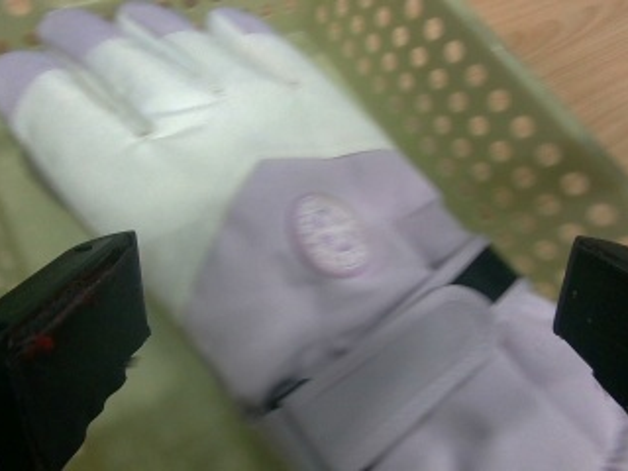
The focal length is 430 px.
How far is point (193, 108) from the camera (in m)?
0.140
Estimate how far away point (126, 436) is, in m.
0.156
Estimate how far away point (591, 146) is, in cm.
15.5
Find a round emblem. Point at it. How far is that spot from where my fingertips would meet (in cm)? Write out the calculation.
Where the fingertips would meet: pixel (346, 264), depth ≈ 11.4 cm
Round emblem: pixel (330, 234), depth ≈ 13.2 cm
Ahead = object depth - fingertip depth = 13.2 - 11.4 = 1.8 cm
Right of the fingertips ≈ -0.3 cm
Down from the fingertips ≈ -0.8 cm
Total distance = √(ahead² + right² + down²) = √(1.8² + (-0.3)² + (-0.8)²) = 2.0 cm
